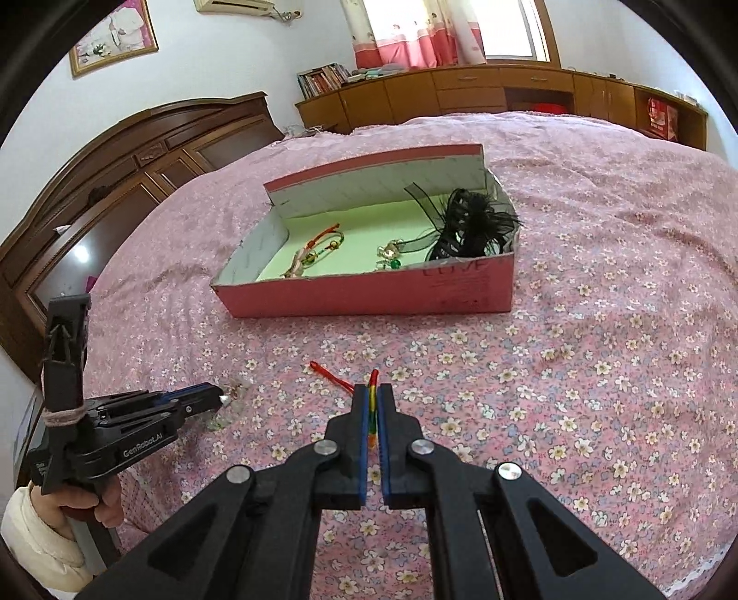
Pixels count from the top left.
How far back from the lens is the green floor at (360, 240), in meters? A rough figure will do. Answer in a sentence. From the viewpoint of this photo, the green floor at (360, 240) is 0.31 meters away.
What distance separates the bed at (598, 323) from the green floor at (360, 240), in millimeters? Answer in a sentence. A string stretched from the bed at (598, 323) to the green floor at (360, 240) would measure 253 millimeters.
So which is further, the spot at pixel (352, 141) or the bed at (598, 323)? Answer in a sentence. Out of the spot at pixel (352, 141) and the bed at (598, 323), the one further from the camera is the spot at pixel (352, 141).
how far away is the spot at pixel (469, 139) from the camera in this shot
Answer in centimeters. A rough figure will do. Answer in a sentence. The spot at pixel (469, 139) lies at roughly 43 centimeters from the camera.
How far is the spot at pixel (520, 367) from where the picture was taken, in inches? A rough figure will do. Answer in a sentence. The spot at pixel (520, 367) appears at a camera distance of 6 inches.
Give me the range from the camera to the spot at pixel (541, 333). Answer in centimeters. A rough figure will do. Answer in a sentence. The depth of the spot at pixel (541, 333) is 17 centimeters.
